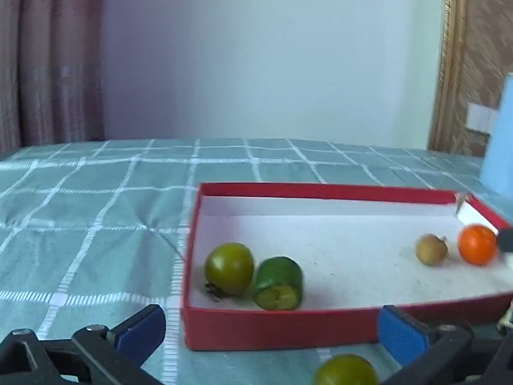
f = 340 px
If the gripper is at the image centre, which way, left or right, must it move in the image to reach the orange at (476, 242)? right
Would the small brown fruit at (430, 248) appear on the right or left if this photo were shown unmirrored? right
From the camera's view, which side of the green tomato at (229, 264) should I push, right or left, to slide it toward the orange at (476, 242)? left
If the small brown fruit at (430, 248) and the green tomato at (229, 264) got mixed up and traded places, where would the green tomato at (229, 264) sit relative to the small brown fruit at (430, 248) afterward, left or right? right
